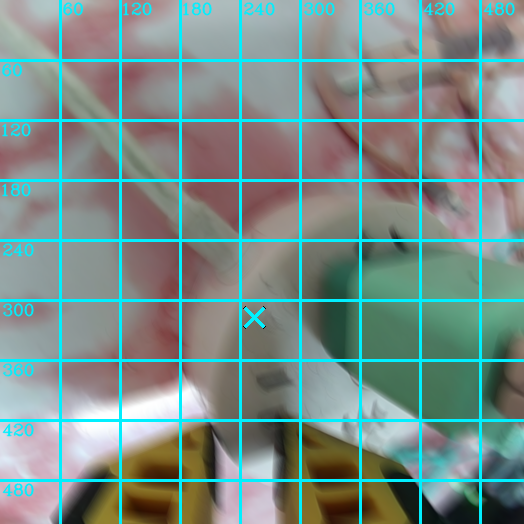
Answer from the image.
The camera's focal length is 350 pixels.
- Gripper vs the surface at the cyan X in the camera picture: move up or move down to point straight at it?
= up
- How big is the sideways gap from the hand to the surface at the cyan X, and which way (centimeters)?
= right by 0.8
